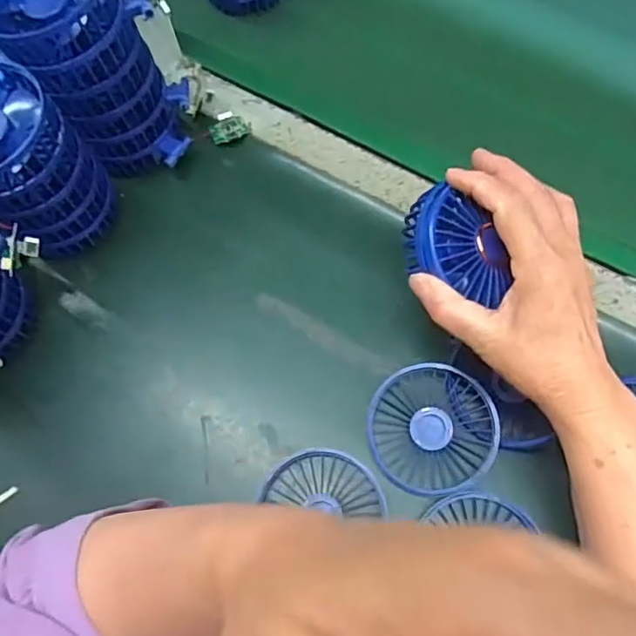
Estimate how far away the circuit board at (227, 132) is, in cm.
49.6
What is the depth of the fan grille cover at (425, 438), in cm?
39.8
